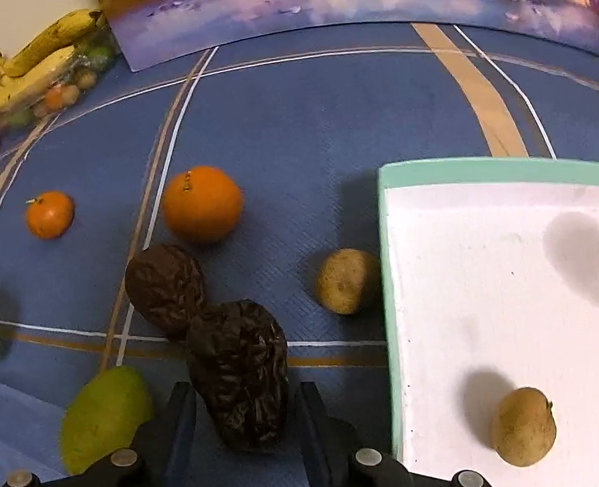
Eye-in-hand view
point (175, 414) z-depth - 8.4 cm
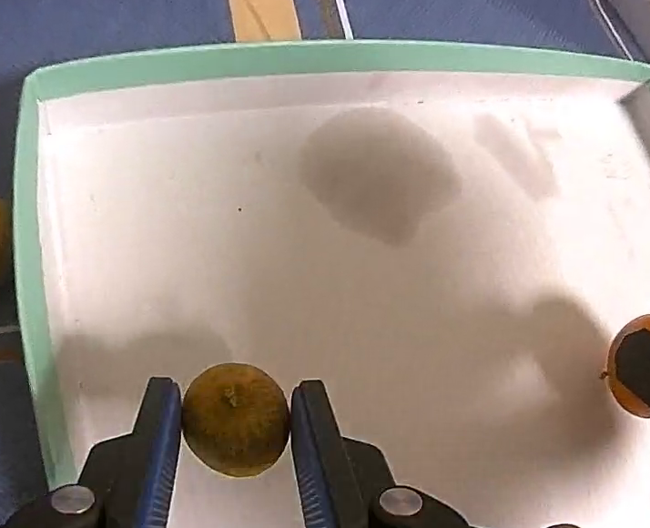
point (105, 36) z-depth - 16.8 cm
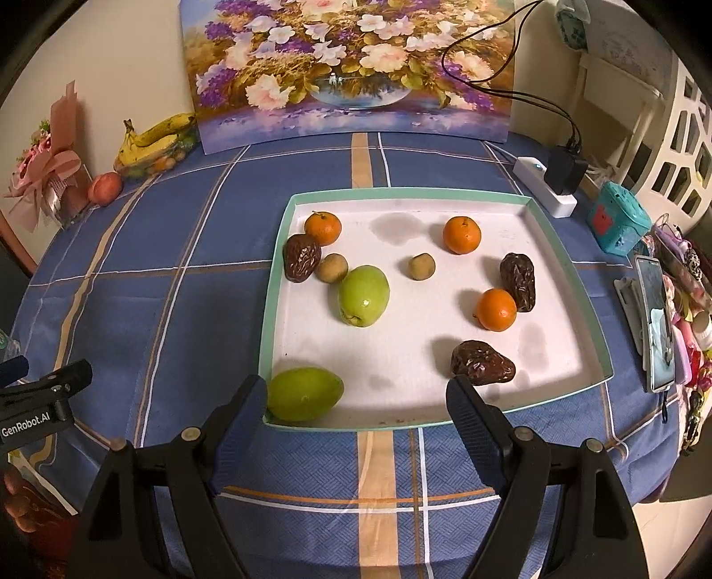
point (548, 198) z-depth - 29.5 cm
